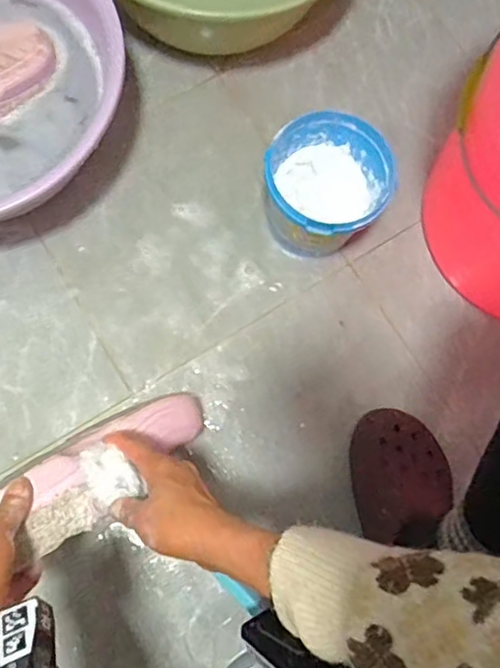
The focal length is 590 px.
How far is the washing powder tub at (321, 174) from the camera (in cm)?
66.2
